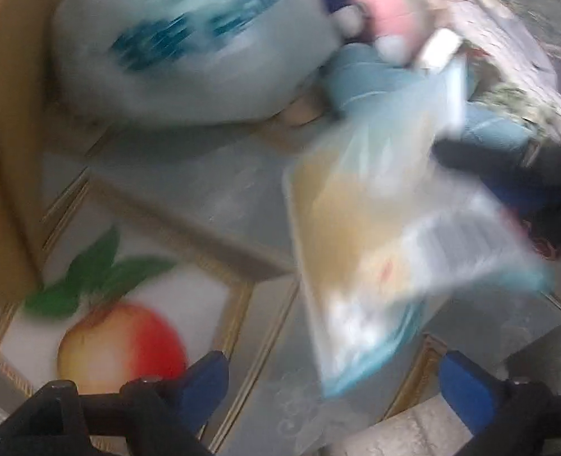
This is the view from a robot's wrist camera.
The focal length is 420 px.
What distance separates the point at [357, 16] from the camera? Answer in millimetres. about 323 mm
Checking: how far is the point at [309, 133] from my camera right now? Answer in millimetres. about 288 mm
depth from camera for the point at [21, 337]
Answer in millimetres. about 159 mm
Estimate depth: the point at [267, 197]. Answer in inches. about 9.5 in
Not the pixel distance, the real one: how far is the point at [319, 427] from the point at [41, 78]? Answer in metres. about 0.243 m
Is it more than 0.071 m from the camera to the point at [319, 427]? yep
